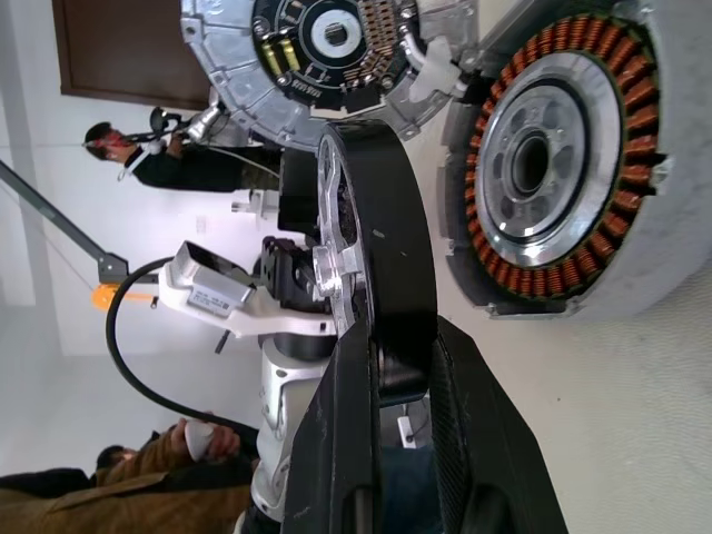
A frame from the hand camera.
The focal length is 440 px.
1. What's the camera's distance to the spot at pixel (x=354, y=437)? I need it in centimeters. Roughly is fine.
6
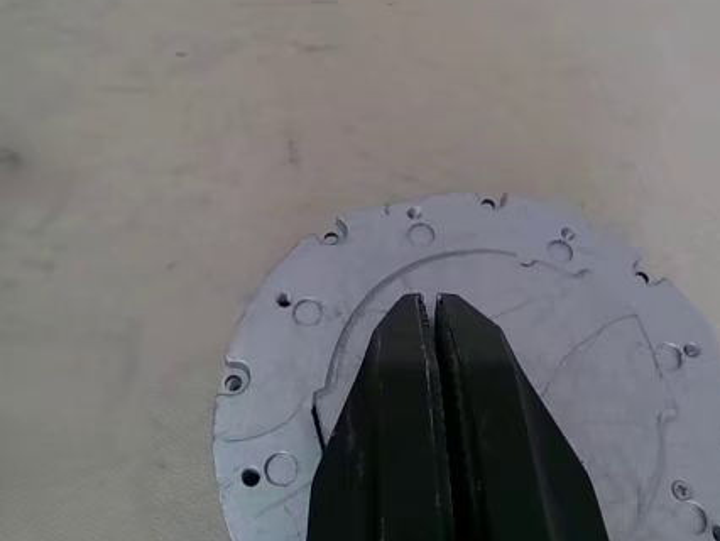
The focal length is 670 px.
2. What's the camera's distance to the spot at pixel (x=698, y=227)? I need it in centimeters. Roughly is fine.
17
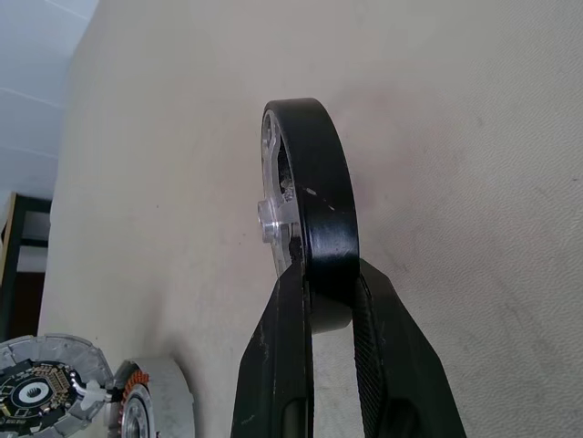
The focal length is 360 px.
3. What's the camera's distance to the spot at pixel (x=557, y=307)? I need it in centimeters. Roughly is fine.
9
